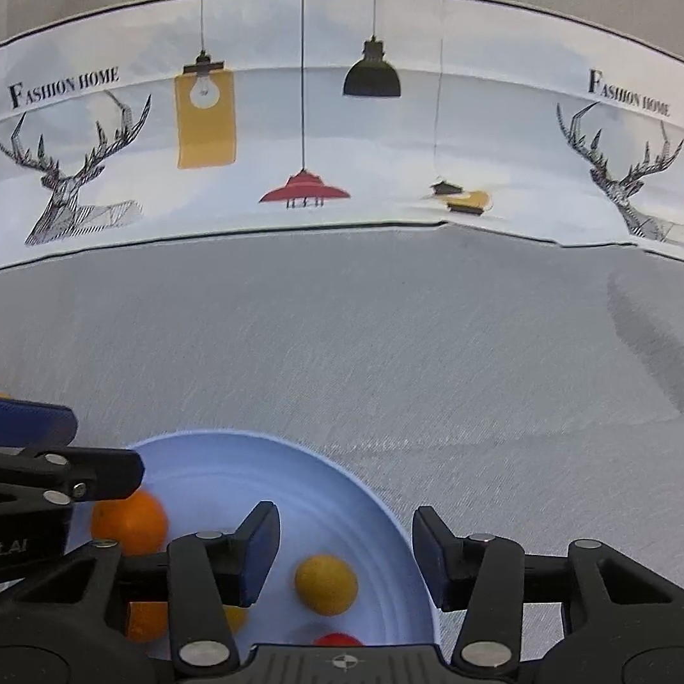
[request] I need the width of the small yellow fruit at (324, 582). Give it in cm. Digits only.
[reply] 2.9
[request] What's the camera depth reading for the small yellow fruit at (324, 582)? Give it in cm. Digits only.
[reply] 19.5
